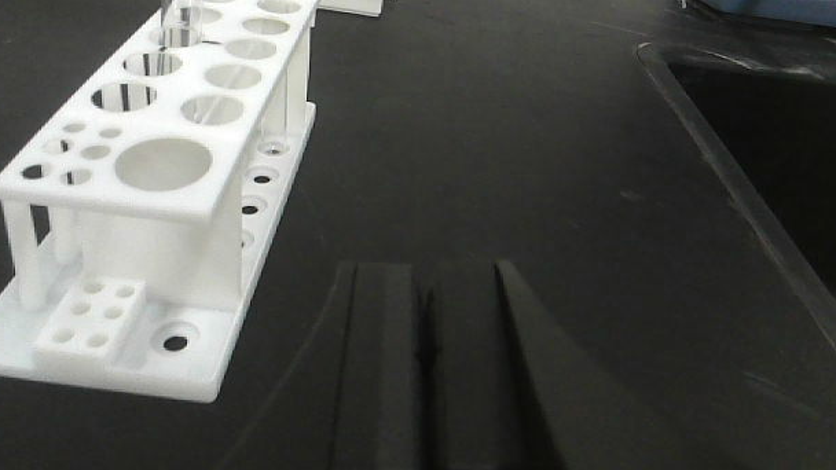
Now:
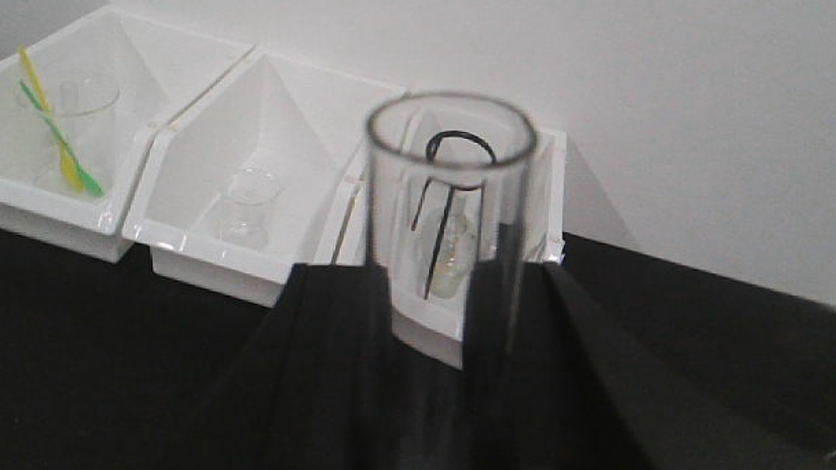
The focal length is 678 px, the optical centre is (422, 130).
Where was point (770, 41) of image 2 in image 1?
out of view
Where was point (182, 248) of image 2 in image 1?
out of view
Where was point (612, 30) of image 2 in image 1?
out of view
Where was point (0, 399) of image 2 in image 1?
out of view
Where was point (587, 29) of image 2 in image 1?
out of view
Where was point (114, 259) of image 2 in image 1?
out of view
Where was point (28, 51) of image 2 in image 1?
out of view
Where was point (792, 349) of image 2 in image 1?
[615, 3]
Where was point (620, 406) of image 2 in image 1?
on the gripper
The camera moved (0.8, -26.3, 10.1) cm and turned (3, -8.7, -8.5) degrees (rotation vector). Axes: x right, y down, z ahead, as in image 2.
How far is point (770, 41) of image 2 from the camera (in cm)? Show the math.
Same point in image 1: out of view, so can't triangulate
Depth ≈ 58.0 cm
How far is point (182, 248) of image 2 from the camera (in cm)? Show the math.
Same point in image 1: out of view, so can't triangulate
Depth ≈ 50.0 cm
